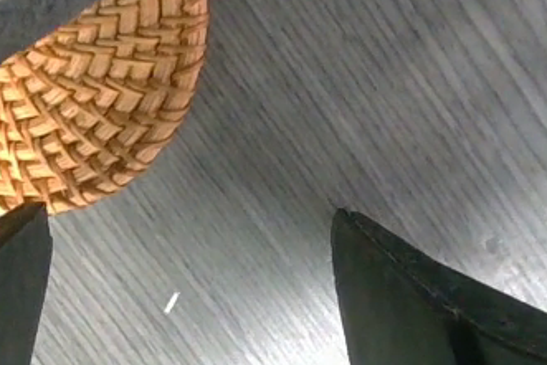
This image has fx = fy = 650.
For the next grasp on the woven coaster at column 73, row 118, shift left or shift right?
left
